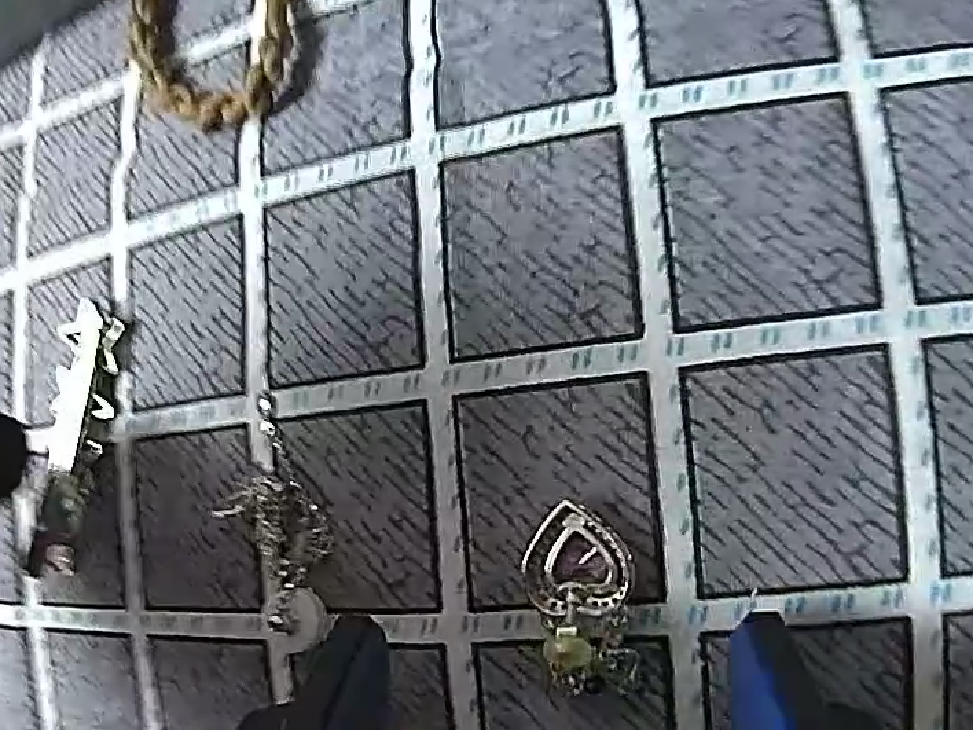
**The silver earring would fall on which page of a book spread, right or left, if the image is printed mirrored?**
right

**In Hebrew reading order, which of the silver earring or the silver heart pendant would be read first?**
the silver heart pendant

